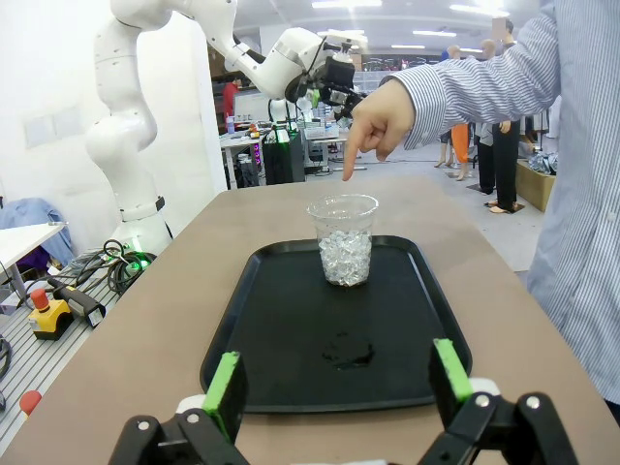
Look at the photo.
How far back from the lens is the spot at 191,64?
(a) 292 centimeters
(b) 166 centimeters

b

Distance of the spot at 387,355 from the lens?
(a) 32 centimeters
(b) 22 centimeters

a

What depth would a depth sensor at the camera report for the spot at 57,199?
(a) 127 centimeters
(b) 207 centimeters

b

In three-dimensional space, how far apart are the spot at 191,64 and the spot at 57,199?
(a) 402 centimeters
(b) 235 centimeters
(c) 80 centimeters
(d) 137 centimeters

d

